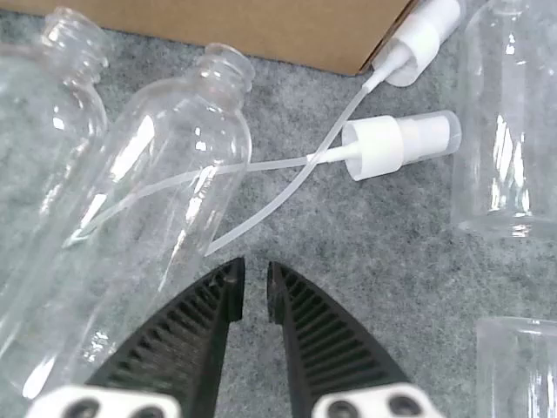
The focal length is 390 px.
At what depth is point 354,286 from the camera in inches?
5.99

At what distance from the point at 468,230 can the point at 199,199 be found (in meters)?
0.111

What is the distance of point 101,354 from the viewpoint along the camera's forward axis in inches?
5.16

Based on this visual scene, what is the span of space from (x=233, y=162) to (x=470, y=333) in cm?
11.6

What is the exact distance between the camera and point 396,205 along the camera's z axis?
0.528 ft

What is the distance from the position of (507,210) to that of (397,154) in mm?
61

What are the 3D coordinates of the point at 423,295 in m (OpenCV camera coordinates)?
(0.055, 0.034, 0.157)

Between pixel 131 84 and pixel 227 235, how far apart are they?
0.224 feet

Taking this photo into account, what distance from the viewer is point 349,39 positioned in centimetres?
14.2

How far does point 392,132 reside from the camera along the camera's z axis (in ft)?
0.482

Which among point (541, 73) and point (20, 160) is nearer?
point (20, 160)

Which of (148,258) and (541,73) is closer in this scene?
(148,258)

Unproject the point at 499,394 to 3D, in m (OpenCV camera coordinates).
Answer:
(0.084, 0.073, 0.155)

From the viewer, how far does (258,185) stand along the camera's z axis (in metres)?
0.153

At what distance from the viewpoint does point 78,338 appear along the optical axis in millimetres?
130

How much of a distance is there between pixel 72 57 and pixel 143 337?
115 millimetres

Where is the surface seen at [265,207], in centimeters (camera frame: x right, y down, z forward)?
(-0.8, -0.1, 15.1)

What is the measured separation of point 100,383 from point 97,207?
0.076 m

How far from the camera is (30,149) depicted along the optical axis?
13.9 centimetres

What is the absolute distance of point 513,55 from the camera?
0.612ft

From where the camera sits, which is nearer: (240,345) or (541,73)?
(240,345)
